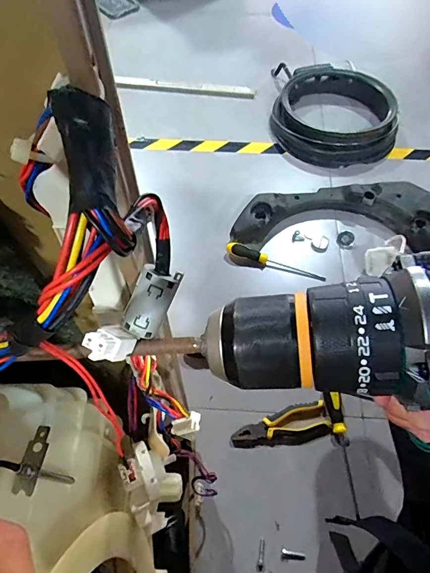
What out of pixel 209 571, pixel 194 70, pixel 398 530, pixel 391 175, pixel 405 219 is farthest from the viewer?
pixel 194 70

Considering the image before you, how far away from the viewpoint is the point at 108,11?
1.528 metres

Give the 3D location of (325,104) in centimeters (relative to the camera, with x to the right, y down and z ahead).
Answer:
(35.6, -58.7, 125.3)

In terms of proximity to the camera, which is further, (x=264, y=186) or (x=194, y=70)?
(x=194, y=70)

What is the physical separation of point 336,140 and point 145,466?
1.030m

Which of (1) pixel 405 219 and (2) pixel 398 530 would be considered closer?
(2) pixel 398 530

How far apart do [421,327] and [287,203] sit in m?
0.902

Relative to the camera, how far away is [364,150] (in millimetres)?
1094

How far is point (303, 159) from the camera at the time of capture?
1128 mm

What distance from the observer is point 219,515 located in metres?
0.686

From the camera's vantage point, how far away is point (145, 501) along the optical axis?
28.8 cm

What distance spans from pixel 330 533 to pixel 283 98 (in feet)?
3.461

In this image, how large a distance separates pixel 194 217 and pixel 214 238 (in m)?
0.120

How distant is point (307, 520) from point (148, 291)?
67.0cm

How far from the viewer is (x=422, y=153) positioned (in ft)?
3.677

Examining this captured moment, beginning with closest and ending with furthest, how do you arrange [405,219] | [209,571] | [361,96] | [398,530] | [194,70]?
[398,530] → [209,571] → [405,219] → [361,96] → [194,70]

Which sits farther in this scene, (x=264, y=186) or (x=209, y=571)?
(x=264, y=186)

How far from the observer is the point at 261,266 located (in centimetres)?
95.2

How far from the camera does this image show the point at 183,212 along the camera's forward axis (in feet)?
3.573

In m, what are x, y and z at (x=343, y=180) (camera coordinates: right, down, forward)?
(0.360, -0.298, 1.093)

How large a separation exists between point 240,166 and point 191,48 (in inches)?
20.93

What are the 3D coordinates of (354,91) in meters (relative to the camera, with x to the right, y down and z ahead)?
(0.434, -0.609, 1.215)

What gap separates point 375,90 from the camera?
120.0 centimetres
